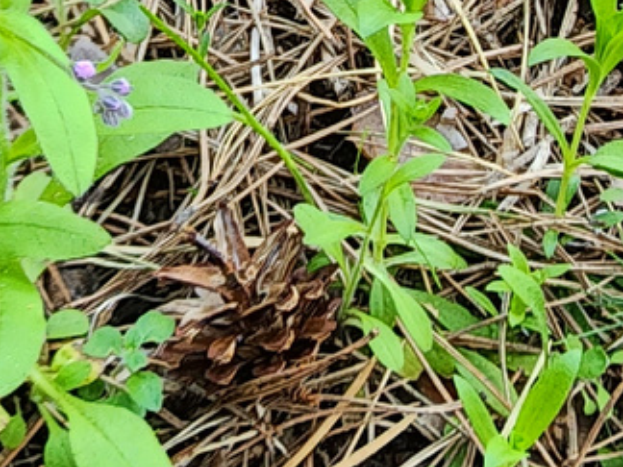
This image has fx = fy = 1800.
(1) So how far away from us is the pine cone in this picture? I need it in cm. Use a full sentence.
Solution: Measured from the camera, the pine cone is 33.4 centimeters away.
